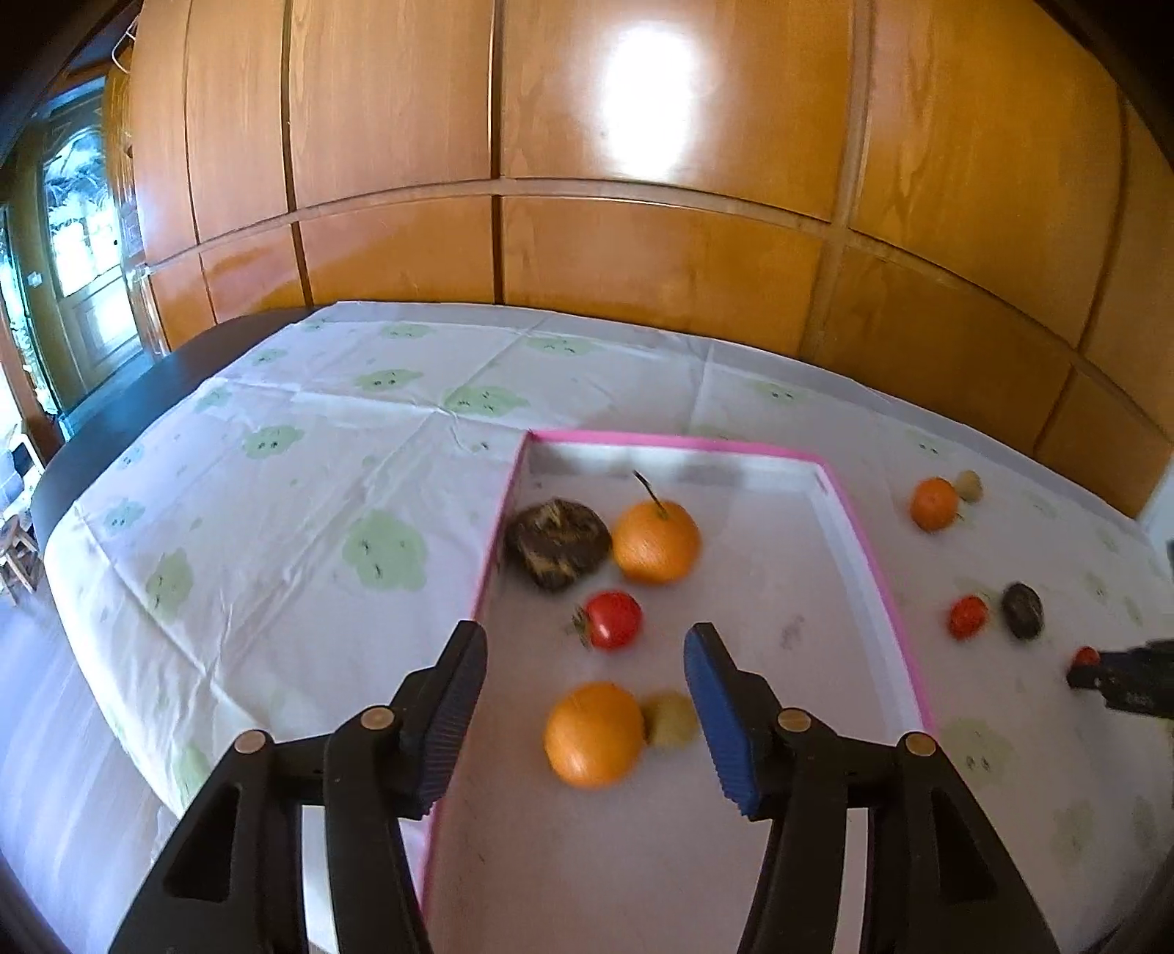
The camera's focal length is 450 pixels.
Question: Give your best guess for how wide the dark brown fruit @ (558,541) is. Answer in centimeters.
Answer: I'd estimate 4.2 cm.

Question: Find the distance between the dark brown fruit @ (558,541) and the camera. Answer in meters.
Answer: That's 0.200 m.

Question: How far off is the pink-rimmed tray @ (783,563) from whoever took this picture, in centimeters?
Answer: 22.3 cm, roughly.

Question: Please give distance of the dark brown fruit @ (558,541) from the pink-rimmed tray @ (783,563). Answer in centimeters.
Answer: About 12.1 cm apart.

